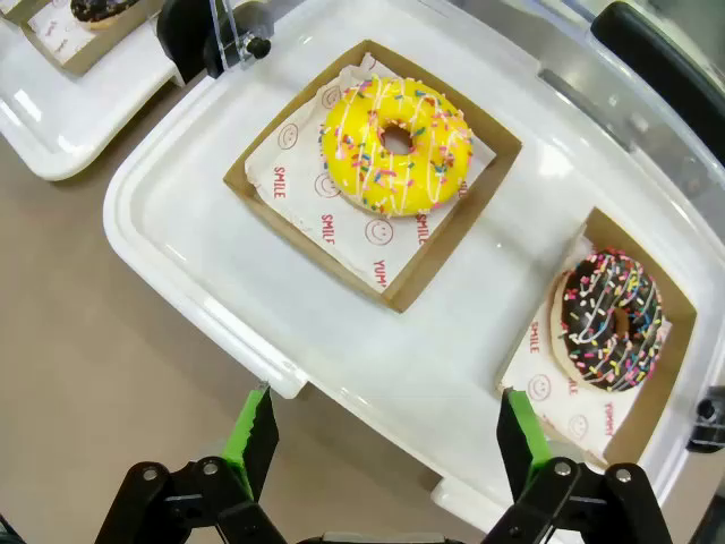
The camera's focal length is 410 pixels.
**Question:** What's the camera depth reading for the yellow donut at (395, 144) (m)? Tell me briefly.
**Answer:** Looks like 0.251 m.

**Question:** Checking: how far is the surface at (45, 138) from my camera right now (m)? Tell me briefly.
**Answer:** Somewhere near 0.240 m.

**Question:** Would you say the sprinkled donut at (610, 321) sits under 0.3 m away from the camera? Answer yes or no.
**Answer:** yes

**Question:** Which one is deeper in the image, the surface at (466, 17) or the surface at (419, 408)? Tell me briefly.
**Answer:** That's the surface at (466, 17).

